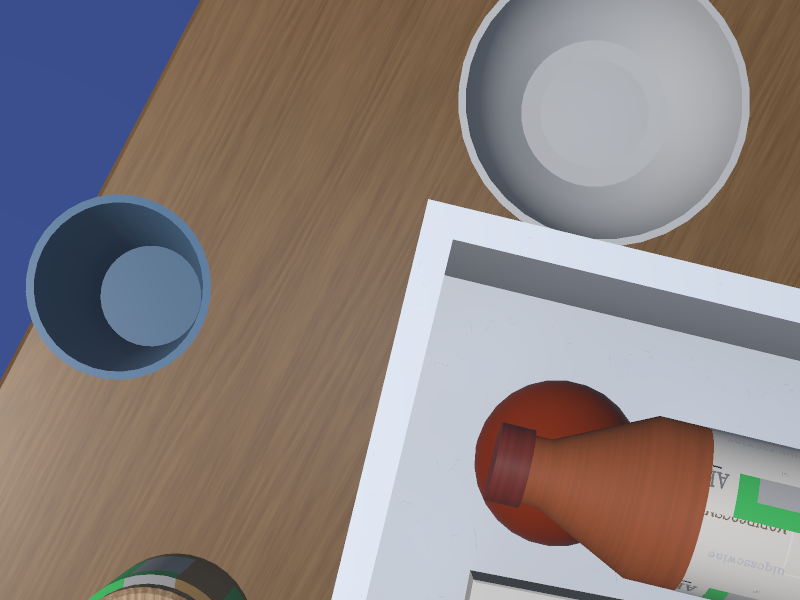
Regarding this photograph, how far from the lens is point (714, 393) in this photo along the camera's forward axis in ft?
2.625

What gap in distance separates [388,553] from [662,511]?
0.156 meters

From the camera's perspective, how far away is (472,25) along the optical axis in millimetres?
809

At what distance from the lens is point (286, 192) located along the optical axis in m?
0.806

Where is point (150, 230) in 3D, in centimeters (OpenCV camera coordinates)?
(-10.0, -2.8, 76.4)

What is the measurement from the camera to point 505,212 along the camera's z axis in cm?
80.6

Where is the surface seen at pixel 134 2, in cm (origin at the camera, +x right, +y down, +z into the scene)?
(-23.7, -26.6, 169.9)

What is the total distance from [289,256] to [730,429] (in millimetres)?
200

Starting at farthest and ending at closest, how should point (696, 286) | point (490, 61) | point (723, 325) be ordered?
1. point (490, 61)
2. point (723, 325)
3. point (696, 286)

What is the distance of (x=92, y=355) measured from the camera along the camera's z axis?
0.733 metres

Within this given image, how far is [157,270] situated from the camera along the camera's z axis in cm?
80.1

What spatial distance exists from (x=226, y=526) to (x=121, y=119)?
0.946 m

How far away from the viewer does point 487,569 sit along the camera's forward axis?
0.798 metres

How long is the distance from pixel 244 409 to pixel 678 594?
0.198 meters

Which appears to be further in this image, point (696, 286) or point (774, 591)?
point (774, 591)

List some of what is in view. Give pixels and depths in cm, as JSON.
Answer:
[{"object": "bottle", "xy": [665, 503], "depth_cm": 68.1}]

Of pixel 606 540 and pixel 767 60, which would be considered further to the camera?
pixel 767 60

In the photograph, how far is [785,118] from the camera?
807 millimetres
